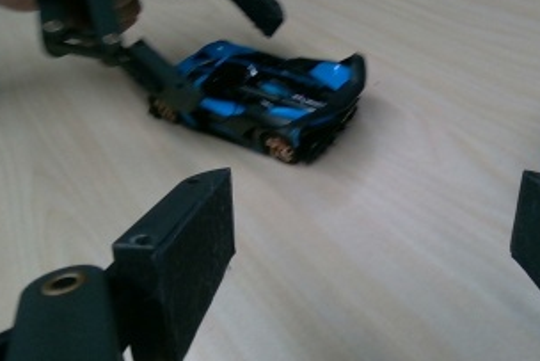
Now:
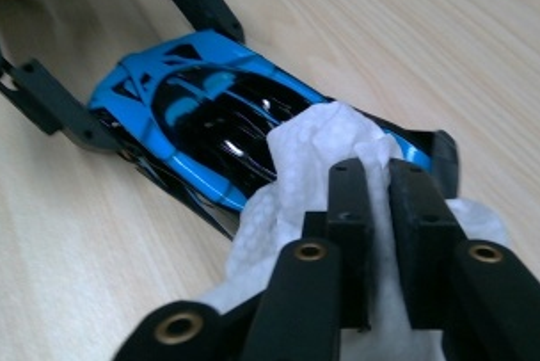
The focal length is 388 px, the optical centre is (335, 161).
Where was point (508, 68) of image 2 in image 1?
[417, 26]
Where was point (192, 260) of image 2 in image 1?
[215, 157]
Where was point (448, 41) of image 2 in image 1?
[374, 20]
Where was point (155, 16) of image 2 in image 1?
[175, 48]
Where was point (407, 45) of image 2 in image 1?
[345, 28]
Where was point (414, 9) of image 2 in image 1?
[350, 7]
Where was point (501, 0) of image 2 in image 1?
out of view
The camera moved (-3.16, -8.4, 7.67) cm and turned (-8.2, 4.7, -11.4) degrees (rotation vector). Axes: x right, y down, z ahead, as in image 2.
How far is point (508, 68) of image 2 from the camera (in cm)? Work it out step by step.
Same point in image 1: (417, 26)
Lens distortion: small
Without the rotation = (417, 26) rotated by (8.2, -4.7, 11.4) degrees = (420, -20)
Parallax in x = 420 - 508 = -88 px
Pixels from centre = 420 - 335 = 85 px
Depth = (focal length · move right - pixels from centre · move ahead) / parallax = (388 · (-3.16) - 85 · 7.67) / (-88) = (-1226.08 - 651.95) / (-88) = -1878.03 / (-88) = 21.3 cm
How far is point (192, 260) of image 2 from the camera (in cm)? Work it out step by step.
Same point in image 1: (215, 157)
Lens distortion: small
Without the rotation = (215, 157) rotated by (8.2, -4.7, 11.4) degrees = (186, 72)
Parallax in y = 72 - 260 = -188 px
Pixels from centre = 72 - 161 = -89 px
Depth = (focal length · move down - pixels from centre · move ahead) / parallax = (388 · (-8.4) - (-89) · 7.67) / (-188) = (-3259.2 - (-682.63)) / (-188) = -2576.57 / (-188) = 13.7 cm
